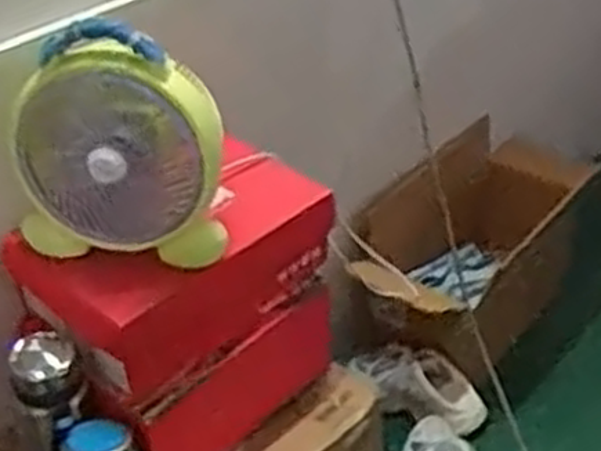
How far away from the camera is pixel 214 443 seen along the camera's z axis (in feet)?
3.91

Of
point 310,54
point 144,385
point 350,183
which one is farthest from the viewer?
point 350,183

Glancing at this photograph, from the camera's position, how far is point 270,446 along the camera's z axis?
121.5cm

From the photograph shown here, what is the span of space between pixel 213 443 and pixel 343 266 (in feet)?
1.73

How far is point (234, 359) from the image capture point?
1166 mm

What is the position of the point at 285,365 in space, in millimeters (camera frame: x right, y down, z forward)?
(-19, 173, 1246)

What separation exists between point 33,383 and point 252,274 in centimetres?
26.5

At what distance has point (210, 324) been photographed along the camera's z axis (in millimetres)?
1123

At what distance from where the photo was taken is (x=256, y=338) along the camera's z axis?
1189 millimetres

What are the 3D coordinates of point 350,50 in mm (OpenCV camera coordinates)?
(75, -263, 1529)

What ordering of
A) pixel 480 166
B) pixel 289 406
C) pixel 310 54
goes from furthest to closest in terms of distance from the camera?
1. pixel 480 166
2. pixel 310 54
3. pixel 289 406

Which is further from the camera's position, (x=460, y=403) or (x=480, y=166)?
(x=480, y=166)

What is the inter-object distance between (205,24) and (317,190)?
0.41 m

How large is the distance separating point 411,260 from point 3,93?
936mm

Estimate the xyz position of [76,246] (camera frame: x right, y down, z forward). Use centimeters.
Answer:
(-24.6, 2.4, 112.5)

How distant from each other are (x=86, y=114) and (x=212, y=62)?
0.51 metres

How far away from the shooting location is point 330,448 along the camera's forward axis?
48.57 inches

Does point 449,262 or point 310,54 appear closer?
point 310,54

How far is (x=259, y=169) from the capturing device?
124.3 cm

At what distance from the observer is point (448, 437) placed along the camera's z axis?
1.49 metres

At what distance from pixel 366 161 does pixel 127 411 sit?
708 millimetres

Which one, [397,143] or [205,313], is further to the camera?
[397,143]

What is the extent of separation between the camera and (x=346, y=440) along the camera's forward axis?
124.5 cm
